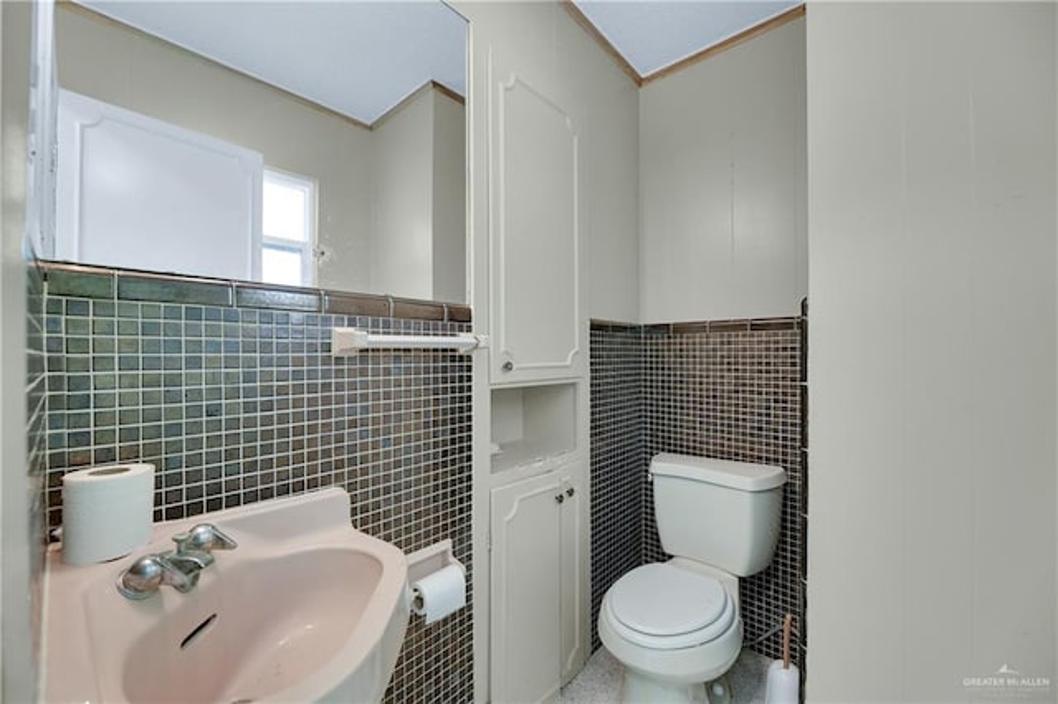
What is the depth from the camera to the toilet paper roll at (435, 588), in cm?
103.2
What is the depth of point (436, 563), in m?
1.212
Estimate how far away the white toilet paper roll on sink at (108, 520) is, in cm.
65.9
